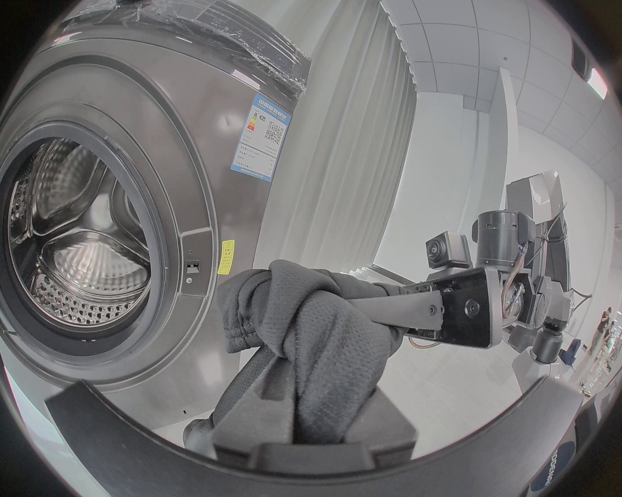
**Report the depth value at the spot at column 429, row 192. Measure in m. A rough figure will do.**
1.88 meters

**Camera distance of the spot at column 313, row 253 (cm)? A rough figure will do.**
118 centimeters

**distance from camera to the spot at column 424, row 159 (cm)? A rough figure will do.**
185 centimeters

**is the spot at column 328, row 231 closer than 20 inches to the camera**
No

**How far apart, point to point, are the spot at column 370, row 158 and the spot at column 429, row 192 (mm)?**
1250 millimeters

